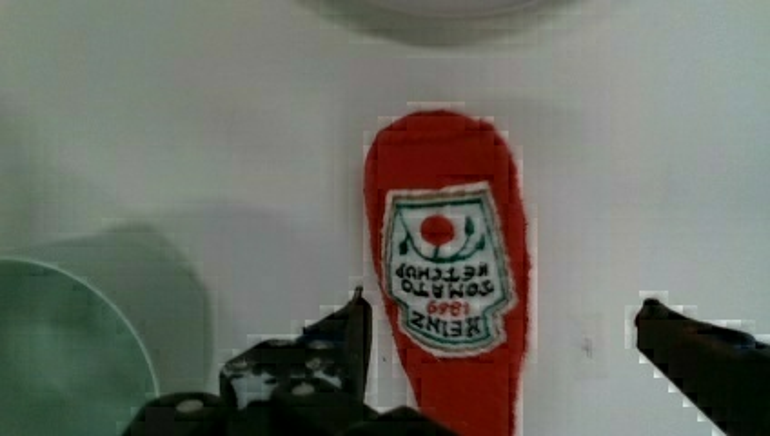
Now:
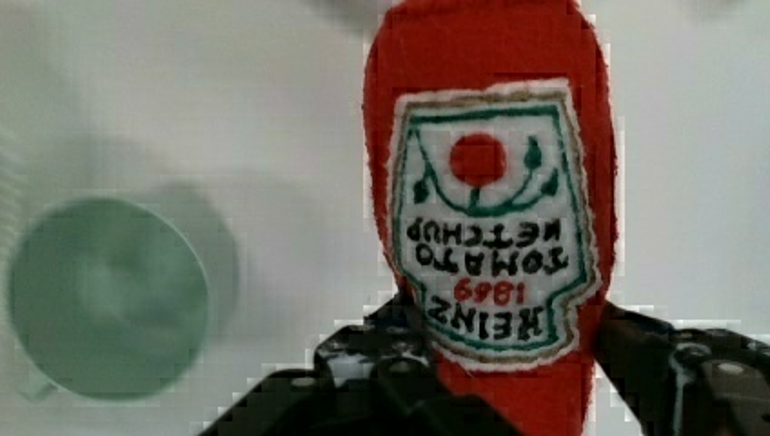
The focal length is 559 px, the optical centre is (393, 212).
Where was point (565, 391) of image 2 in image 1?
moved
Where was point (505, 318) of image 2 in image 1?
moved
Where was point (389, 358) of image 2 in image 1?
on the gripper
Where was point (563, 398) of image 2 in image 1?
moved
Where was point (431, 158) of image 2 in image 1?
moved
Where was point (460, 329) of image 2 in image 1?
moved
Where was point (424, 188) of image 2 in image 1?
moved
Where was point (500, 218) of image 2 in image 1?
moved
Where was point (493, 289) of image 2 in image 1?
moved
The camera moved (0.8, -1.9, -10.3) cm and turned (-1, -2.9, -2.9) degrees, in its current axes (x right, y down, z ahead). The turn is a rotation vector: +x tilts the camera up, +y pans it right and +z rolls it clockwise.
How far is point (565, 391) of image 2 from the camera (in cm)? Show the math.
Same point in image 1: it moved, so can't triangulate
Depth ≈ 14.2 cm
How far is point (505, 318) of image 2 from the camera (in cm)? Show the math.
Same point in image 1: it moved, so can't triangulate
Depth ≈ 13.5 cm
